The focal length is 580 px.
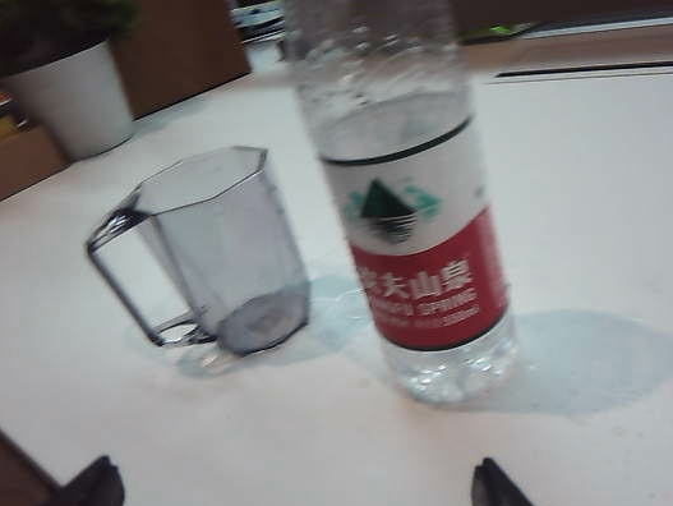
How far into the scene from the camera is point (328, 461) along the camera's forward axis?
10.17 inches

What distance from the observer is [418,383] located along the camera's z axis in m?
0.263

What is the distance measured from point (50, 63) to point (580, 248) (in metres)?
0.754

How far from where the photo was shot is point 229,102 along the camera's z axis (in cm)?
91.5

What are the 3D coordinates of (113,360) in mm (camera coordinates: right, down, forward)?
(-145, 70, 382)

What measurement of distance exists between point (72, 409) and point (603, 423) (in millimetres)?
290

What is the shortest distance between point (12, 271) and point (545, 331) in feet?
1.658

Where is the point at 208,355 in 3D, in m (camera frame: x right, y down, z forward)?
(-0.077, 0.062, 0.355)

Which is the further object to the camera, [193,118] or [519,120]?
[193,118]

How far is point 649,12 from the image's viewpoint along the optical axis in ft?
2.026

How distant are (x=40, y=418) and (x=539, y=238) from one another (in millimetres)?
320

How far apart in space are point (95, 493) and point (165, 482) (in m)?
0.209

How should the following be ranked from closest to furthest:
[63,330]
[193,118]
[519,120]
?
[63,330] < [519,120] < [193,118]

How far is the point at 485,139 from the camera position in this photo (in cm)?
50.9

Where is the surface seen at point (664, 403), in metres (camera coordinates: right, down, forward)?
(0.133, 0.061, 0.232)

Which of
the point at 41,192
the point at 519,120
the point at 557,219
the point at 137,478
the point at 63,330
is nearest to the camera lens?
the point at 137,478

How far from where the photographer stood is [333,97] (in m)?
0.197

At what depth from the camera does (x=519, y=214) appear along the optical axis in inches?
15.29

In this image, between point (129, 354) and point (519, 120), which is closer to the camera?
point (129, 354)

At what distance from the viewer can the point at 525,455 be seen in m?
0.231

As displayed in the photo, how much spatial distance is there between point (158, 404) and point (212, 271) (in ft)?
0.291

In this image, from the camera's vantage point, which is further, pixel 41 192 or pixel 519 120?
pixel 41 192

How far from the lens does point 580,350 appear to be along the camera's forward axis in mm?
269
